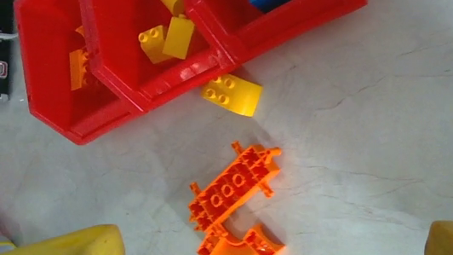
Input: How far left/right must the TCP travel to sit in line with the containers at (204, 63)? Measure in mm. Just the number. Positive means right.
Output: -61
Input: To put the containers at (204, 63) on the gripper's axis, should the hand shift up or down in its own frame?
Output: down
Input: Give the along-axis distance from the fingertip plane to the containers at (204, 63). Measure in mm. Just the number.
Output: 228
